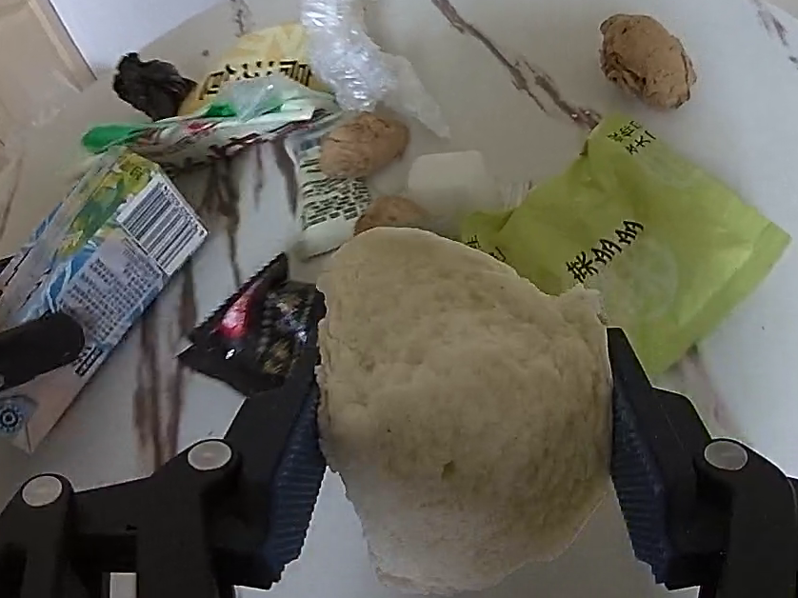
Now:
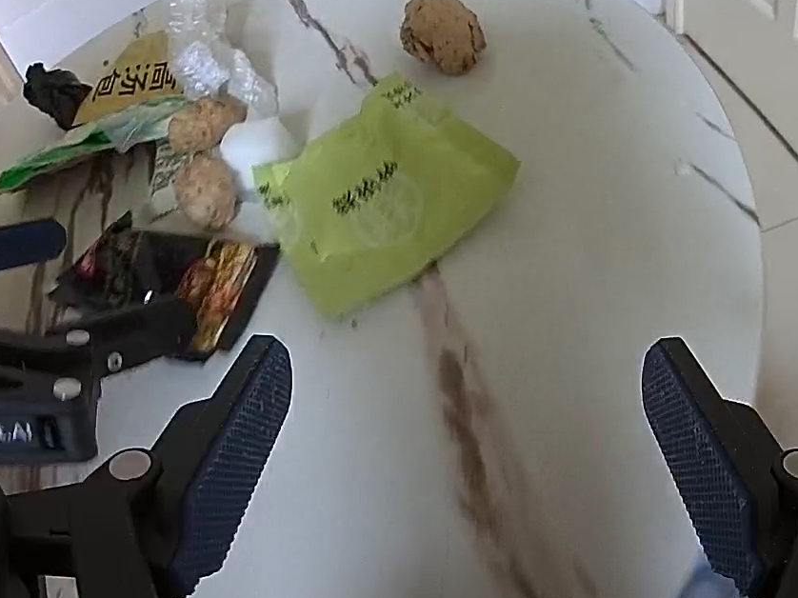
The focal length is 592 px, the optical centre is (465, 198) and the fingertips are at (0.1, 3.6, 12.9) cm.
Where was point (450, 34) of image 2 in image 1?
[666, 66]
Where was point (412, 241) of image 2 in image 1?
[665, 319]
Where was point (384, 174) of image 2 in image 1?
[625, 236]
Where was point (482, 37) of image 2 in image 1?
[693, 71]
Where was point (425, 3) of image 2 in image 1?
[630, 25]
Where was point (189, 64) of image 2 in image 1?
[352, 67]
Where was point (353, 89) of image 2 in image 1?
[545, 117]
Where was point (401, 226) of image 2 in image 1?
[651, 301]
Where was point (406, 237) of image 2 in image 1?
[657, 314]
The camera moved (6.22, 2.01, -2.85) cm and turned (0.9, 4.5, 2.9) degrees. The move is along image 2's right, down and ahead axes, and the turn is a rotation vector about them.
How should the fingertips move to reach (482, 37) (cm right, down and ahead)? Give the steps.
Same point in image 1: (693, 71)
Lens distortion: too large to triangulate
Depth by eye ≈ 25.1 cm
Right of the camera ≈ 0.7 cm
Down from the camera ≈ -7.0 cm
Offset = (right, down, depth) - fingertips = (0.7, -7.0, 25.1) - (0.1, 3.6, 12.9) = (0.6, -10.6, 12.2) cm
Between the fingers? no
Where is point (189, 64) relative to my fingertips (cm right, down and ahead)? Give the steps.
Same point in image 1: (352, 67)
Lens distortion: too large to triangulate
Depth by eye ≈ 25.6 cm
Right of the camera ≈ -13.2 cm
Down from the camera ≈ -6.4 cm
Offset = (right, down, depth) - fingertips = (-13.2, -6.4, 25.6) - (0.1, 3.6, 12.9) = (-13.3, -10.0, 12.7) cm
Between the fingers? no
